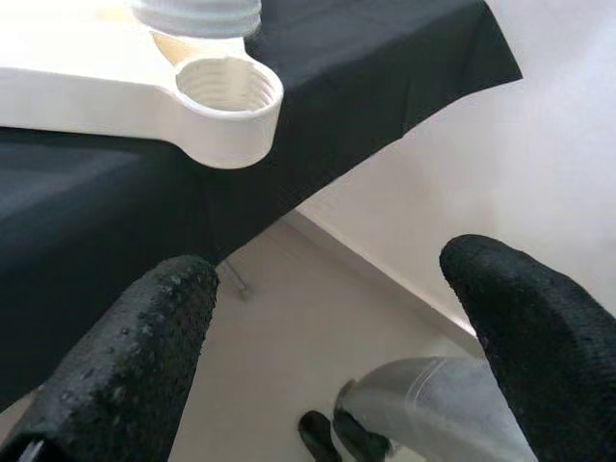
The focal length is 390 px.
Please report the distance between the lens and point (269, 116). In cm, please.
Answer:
21.9 cm.
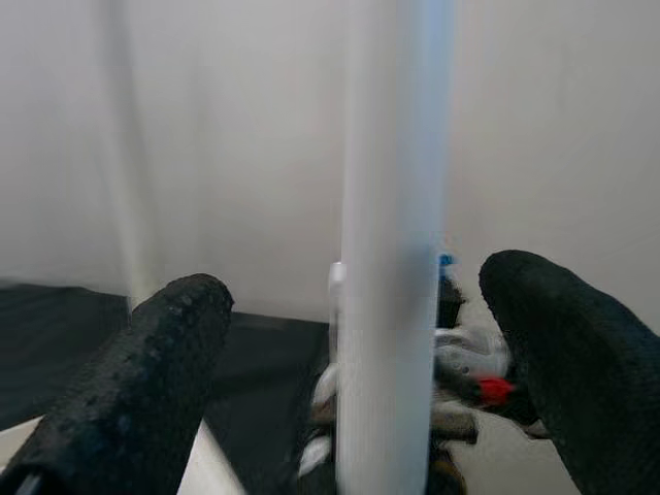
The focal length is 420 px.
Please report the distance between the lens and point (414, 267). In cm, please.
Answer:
8.0 cm.
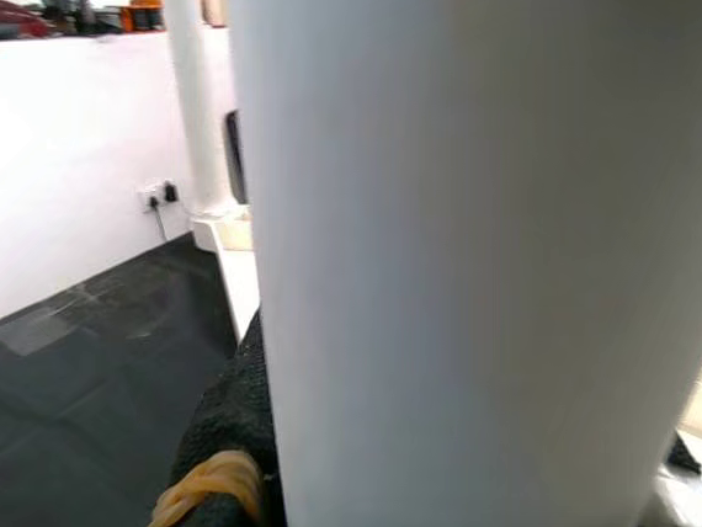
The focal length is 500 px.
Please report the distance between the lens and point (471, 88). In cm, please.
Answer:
3.7 cm.
